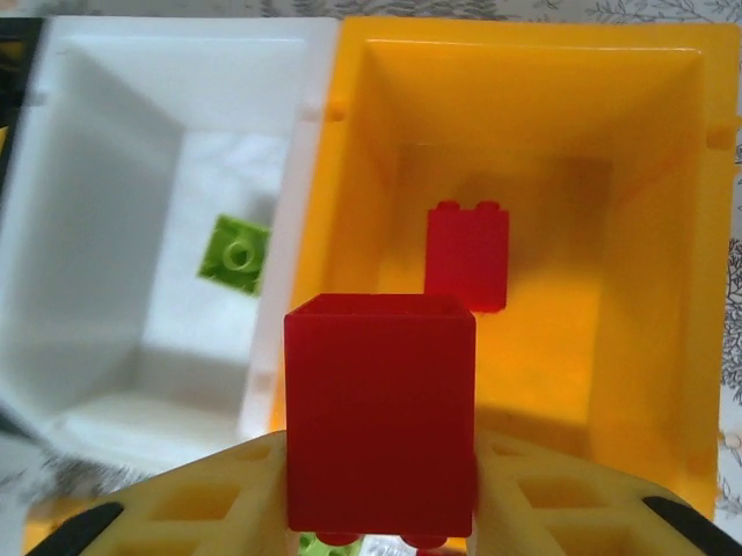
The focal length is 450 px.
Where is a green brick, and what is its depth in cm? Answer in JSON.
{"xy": [238, 246], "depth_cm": 20.8}
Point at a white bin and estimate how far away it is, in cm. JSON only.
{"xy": [160, 126], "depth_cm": 22.9}
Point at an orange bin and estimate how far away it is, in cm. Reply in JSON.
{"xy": [596, 130], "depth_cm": 17.3}
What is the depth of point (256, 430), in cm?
13.8
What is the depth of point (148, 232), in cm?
23.3
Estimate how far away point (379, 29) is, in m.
0.15
